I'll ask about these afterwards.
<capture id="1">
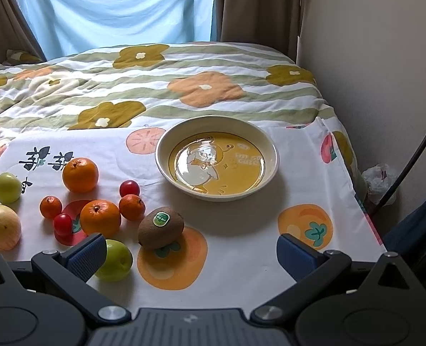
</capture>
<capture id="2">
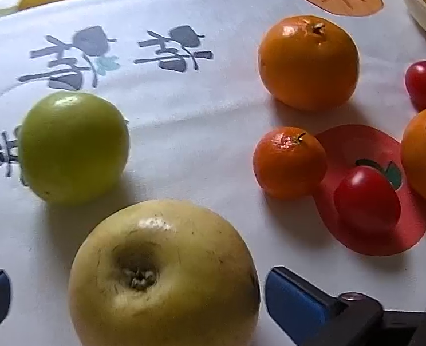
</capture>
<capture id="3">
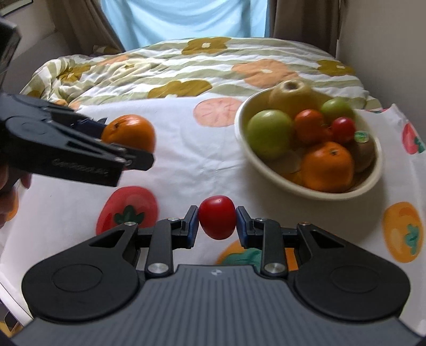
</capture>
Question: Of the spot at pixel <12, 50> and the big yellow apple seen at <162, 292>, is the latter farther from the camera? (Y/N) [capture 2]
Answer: N

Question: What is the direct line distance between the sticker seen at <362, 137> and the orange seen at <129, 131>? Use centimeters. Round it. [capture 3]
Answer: Taking depth into account, the sticker seen at <362, 137> and the orange seen at <129, 131> are 26 centimetres apart.

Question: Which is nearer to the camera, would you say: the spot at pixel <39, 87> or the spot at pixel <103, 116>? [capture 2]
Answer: The spot at pixel <39, 87> and the spot at pixel <103, 116> differ in depth, and the closer of them is the spot at pixel <103, 116>.

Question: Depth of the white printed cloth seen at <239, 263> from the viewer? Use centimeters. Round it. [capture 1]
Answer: The picture puts the white printed cloth seen at <239, 263> at a depth of 33 centimetres.

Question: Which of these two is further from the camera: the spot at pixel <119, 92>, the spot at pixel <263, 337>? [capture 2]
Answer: Of the spot at pixel <119, 92> and the spot at pixel <263, 337>, the more remote from the camera is the spot at pixel <119, 92>.

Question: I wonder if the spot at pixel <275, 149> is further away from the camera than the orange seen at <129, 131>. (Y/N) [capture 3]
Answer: Y

